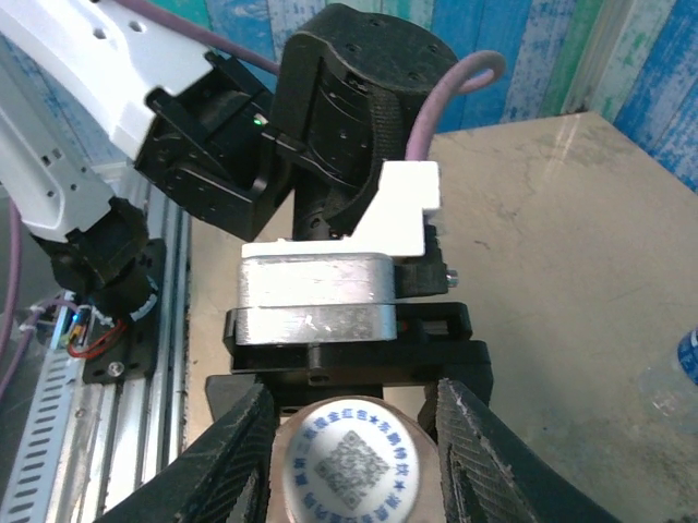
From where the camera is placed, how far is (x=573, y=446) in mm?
381

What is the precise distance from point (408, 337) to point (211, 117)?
147 millimetres

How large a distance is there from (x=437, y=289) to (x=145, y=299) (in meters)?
0.44

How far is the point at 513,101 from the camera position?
0.79 m

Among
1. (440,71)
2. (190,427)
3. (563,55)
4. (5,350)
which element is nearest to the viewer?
(440,71)

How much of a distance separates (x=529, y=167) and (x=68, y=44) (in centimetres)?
61.1

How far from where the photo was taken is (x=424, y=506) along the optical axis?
88 mm

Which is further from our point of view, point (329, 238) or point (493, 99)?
point (493, 99)

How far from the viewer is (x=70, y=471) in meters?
0.38

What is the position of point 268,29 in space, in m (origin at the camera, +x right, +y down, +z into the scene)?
(-0.114, -0.325, 0.602)

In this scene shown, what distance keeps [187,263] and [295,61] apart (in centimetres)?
43.2

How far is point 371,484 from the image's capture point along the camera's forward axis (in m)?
0.09

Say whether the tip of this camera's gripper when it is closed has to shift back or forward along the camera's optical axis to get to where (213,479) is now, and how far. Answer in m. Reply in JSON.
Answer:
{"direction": "back", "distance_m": 0.035}

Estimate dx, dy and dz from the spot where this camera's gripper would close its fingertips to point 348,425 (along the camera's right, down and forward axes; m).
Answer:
(-0.002, 0.003, -0.004)

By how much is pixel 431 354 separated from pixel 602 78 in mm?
809

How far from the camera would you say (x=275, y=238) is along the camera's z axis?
56.7cm

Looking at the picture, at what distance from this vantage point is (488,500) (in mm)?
66

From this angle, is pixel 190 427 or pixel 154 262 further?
pixel 154 262

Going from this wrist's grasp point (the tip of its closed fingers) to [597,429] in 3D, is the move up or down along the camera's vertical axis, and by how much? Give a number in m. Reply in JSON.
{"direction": "down", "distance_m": 0.125}

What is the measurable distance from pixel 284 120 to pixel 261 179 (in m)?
0.04

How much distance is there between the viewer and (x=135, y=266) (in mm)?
453

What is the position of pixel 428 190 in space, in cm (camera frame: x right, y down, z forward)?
(2.3, -2.0, 12.5)

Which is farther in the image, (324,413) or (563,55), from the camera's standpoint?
(563,55)

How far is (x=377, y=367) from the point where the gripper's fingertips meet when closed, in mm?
60

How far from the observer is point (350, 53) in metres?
0.16

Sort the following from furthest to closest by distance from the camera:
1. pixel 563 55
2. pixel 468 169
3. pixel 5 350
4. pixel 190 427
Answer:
pixel 563 55 > pixel 468 169 > pixel 5 350 > pixel 190 427

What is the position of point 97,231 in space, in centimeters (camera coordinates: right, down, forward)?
(-22.8, -2.5, 38.5)
